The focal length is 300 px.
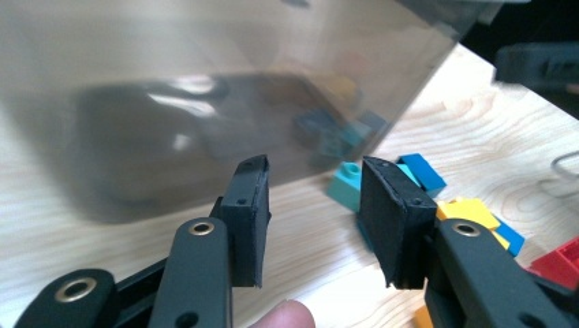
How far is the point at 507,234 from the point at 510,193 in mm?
71

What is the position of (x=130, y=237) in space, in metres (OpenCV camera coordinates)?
(-0.077, 0.035, 0.143)

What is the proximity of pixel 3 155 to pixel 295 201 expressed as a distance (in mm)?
159

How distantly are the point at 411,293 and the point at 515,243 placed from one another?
0.083m

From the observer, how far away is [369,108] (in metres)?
0.162

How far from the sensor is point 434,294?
6.9 centimetres

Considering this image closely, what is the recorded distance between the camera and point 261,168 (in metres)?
0.090

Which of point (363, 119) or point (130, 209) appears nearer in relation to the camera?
point (130, 209)

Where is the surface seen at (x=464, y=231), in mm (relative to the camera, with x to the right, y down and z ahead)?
(40, 15, 67)

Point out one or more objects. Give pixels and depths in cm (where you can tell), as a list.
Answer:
- teal brick [348,185]: 17.8 cm
- blue brick [425,172]: 19.9 cm
- storage box [206,89]

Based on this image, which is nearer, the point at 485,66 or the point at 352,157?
the point at 352,157

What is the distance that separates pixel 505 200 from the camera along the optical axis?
0.765ft

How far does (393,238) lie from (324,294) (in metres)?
0.084

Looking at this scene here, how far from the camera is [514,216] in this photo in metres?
0.222

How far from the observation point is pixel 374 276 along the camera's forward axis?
0.160 meters

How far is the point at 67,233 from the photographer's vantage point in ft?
0.449

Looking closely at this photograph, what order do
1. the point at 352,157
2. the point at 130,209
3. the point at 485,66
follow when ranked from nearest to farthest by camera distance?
1. the point at 130,209
2. the point at 352,157
3. the point at 485,66

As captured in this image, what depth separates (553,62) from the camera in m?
0.167
